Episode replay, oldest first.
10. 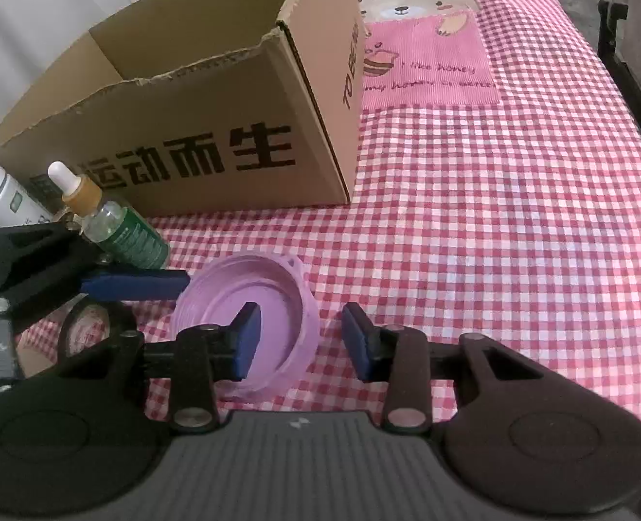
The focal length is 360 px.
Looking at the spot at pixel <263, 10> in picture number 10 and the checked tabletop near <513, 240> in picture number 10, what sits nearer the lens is the checked tabletop near <513, 240> in picture number 10.
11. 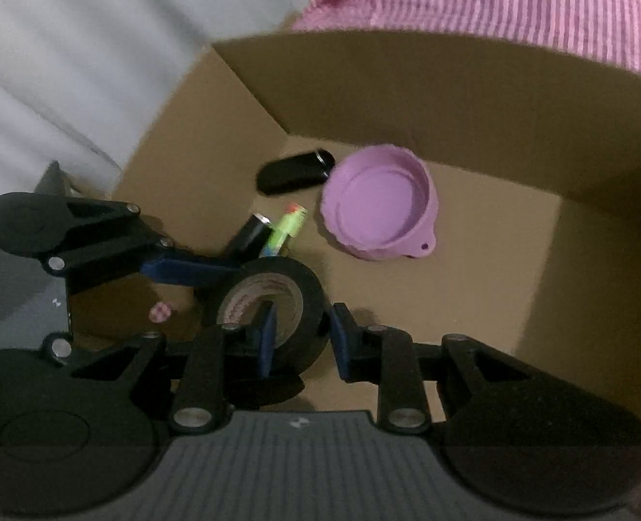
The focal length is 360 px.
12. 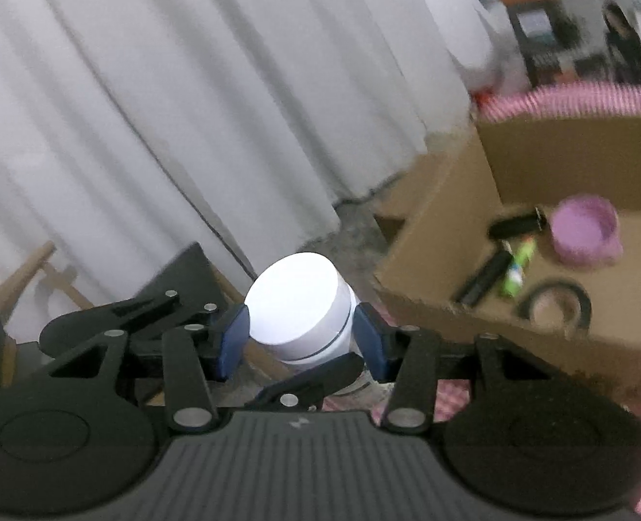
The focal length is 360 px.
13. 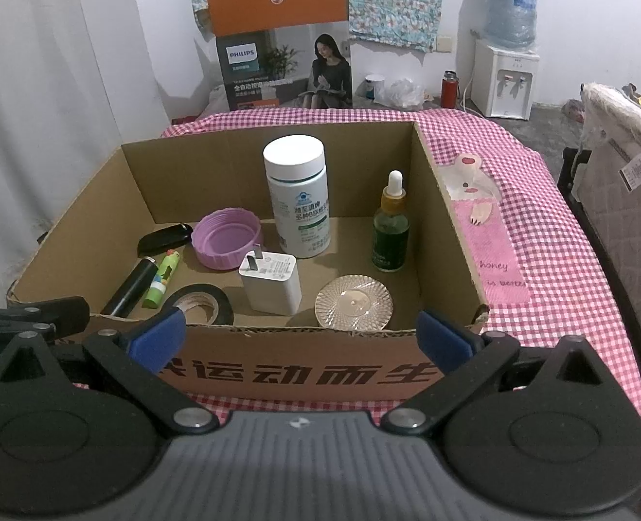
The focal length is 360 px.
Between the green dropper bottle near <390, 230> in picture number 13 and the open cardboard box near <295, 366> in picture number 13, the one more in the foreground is the open cardboard box.
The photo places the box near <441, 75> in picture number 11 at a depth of 16.1 centimetres.
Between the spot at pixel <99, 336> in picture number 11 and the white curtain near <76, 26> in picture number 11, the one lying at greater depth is the white curtain near <76, 26> in picture number 11.
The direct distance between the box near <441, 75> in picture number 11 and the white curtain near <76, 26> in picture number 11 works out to 109.8 centimetres.
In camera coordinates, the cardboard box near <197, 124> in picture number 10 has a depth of 16.0 centimetres.
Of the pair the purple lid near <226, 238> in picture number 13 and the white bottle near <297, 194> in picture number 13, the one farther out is the purple lid.
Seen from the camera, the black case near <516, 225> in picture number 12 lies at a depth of 33.8 centimetres.
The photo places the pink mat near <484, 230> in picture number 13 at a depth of 37.2 centimetres.
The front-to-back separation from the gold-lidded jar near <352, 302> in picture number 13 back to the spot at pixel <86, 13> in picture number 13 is 72.2 centimetres.
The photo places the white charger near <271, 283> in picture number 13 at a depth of 28.4 centimetres.
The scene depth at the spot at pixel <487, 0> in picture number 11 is 25.0 centimetres.
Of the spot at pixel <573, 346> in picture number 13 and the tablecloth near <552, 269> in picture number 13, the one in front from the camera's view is the spot at pixel <573, 346> in picture number 13.
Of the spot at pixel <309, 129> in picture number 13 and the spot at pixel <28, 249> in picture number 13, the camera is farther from the spot at pixel <28, 249> in picture number 13.
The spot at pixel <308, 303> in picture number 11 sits 14.0 centimetres from the camera.
